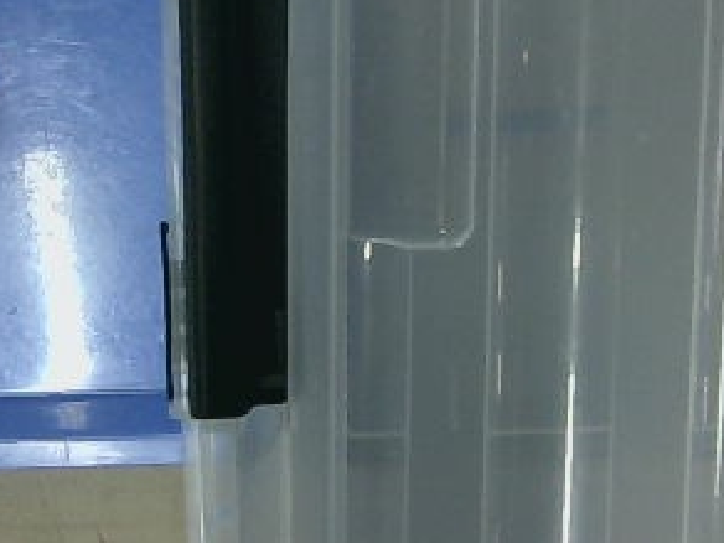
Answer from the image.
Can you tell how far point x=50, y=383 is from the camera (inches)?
The camera is 19.9 inches from point x=50, y=383.

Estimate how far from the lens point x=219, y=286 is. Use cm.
I'd estimate 32.1 centimeters.

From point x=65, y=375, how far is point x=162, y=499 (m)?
The distance is about 0.070 meters.

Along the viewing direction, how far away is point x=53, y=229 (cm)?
49.1 centimeters from the camera.

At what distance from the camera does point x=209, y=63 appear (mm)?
That's 310 millimeters.

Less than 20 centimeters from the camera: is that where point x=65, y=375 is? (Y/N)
N.

